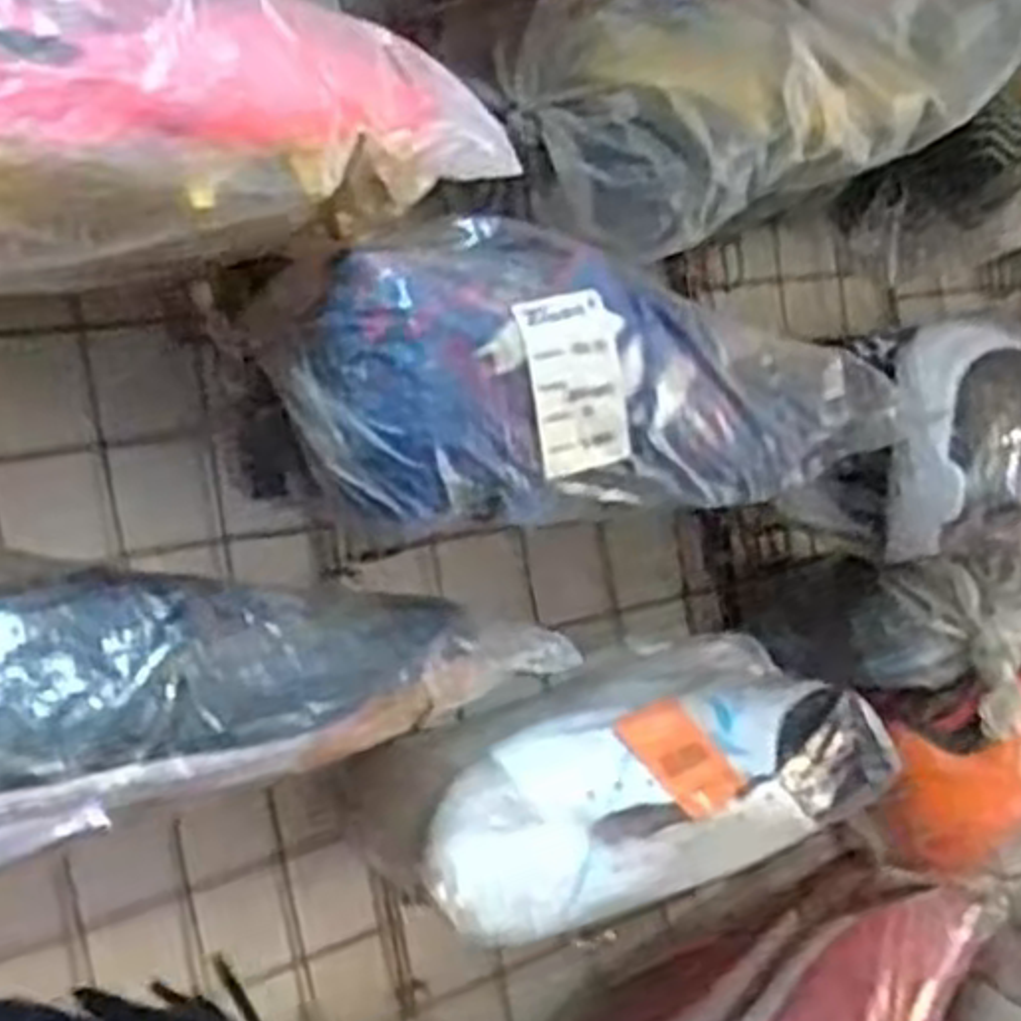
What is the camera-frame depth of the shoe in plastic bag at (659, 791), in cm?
60.9
